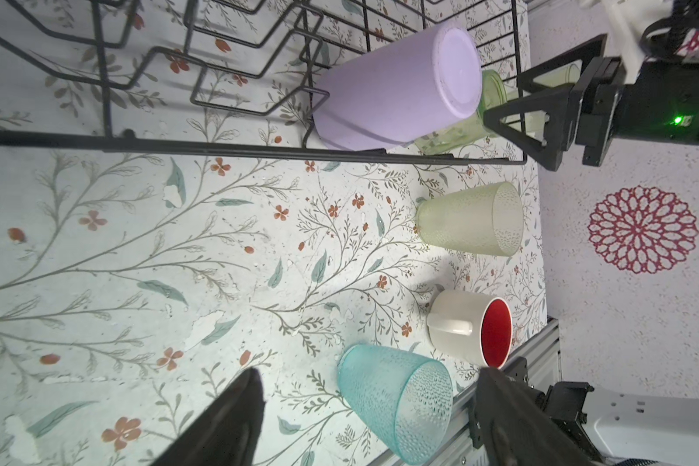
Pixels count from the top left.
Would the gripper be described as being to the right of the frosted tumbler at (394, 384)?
no
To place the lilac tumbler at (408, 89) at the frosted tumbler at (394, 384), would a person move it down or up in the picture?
down
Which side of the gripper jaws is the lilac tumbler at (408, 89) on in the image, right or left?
right
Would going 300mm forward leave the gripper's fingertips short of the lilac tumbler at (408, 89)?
no
